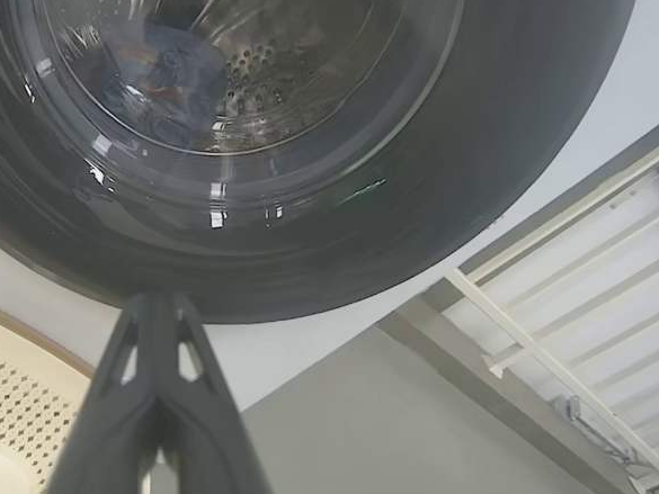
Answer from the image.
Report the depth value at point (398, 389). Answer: 1.468 metres
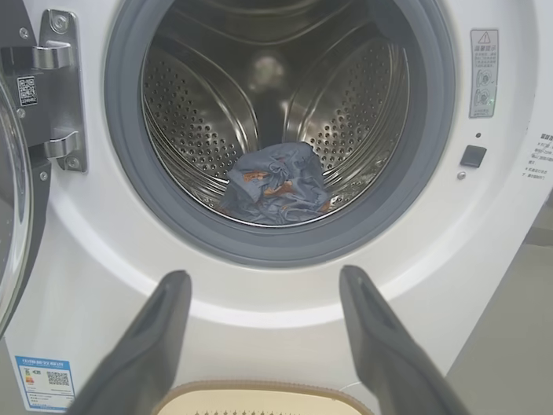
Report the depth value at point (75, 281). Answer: 0.409 metres
